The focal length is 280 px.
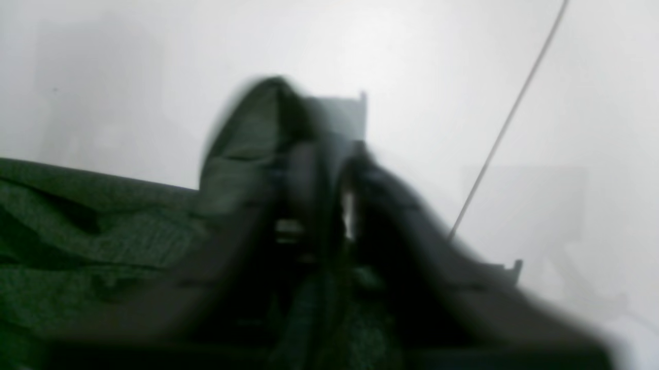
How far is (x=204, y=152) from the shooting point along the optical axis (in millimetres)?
119

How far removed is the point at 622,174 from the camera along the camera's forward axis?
114mm

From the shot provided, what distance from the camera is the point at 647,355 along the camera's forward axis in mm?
144

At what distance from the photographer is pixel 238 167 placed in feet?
0.38

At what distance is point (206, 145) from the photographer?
118mm

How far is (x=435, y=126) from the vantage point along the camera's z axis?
0.11 meters

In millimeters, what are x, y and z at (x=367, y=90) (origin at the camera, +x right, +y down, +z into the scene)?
(14, -37, 110)

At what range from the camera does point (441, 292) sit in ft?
0.18

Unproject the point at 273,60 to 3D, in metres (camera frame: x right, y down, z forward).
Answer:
(-0.022, -0.048, 0.108)

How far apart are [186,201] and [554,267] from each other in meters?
0.17

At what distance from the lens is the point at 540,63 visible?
0.336 feet

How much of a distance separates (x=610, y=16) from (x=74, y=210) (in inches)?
9.11

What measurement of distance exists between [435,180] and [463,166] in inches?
0.48

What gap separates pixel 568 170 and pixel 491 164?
0.03m

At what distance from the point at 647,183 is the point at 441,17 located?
109mm

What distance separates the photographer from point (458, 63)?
0.10m

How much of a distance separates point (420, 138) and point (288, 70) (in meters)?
0.06

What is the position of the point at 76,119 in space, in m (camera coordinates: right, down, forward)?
(-0.110, -0.029, 0.121)
